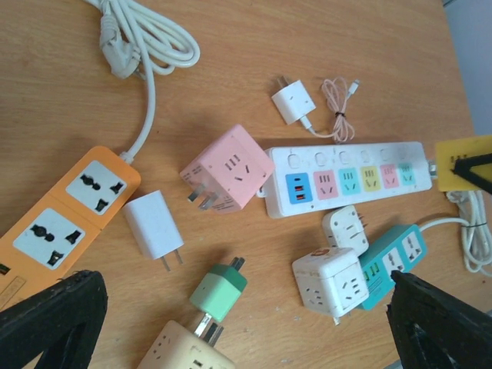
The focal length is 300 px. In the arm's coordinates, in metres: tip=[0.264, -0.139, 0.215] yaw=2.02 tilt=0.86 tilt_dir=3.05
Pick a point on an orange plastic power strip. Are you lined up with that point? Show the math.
Orange plastic power strip: pixel (50, 237)
Spot straight below the gripper: (129, 269)
Gap right in the image ~ -0.063 m
Gap up in the image ~ 0.024 m
Image right, in the arm's axes = (cos(yaw), sin(yaw)) = (cos(2.02), sin(2.02)) = (-0.434, 0.901)
Image up, in the arm's axes = (-sin(yaw), cos(yaw)) = (-0.901, -0.434)
Move = gap right * image right + gap up * image up = -0.063 * (-0.434, 0.901) + 0.024 * (-0.901, -0.434) = (0.006, -0.067) m
New position = tip + move = (0.264, -0.139) + (0.006, -0.067) = (0.270, -0.206) m
Length of the move = sqrt(0.006**2 + (-0.067)**2) = 0.067 m
Lined up (within 0.02 m)? 0.067 >= 0.02, so no
